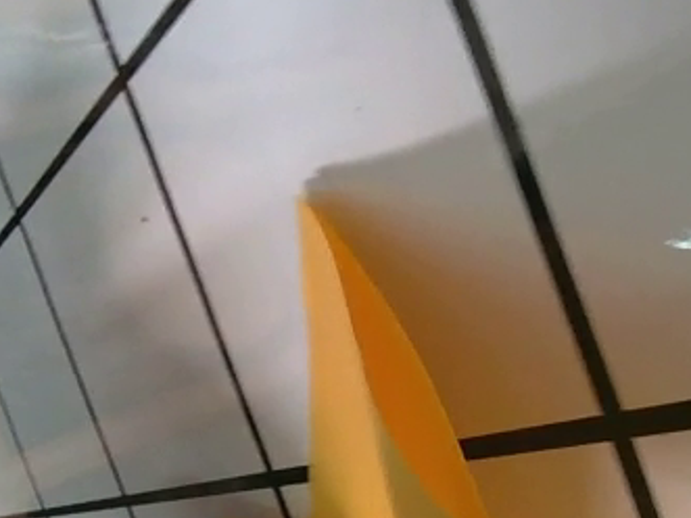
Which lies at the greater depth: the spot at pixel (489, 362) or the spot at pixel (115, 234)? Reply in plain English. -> Looking at the spot at pixel (489, 362) and the spot at pixel (115, 234), the one further back is the spot at pixel (115, 234).
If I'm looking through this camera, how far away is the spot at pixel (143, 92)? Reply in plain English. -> The spot at pixel (143, 92) appears at a camera distance of 19.4 cm.
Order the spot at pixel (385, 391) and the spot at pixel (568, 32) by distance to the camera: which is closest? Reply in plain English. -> Of the spot at pixel (385, 391) and the spot at pixel (568, 32), the one in front from the camera's view is the spot at pixel (568, 32).
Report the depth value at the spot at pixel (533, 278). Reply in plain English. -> The depth of the spot at pixel (533, 278) is 11.9 cm.
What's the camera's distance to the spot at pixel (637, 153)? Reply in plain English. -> The z-distance from the camera to the spot at pixel (637, 153) is 10.3 cm.
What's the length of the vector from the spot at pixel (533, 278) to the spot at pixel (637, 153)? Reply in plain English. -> Taking depth into account, the spot at pixel (533, 278) and the spot at pixel (637, 153) are 2.5 cm apart.
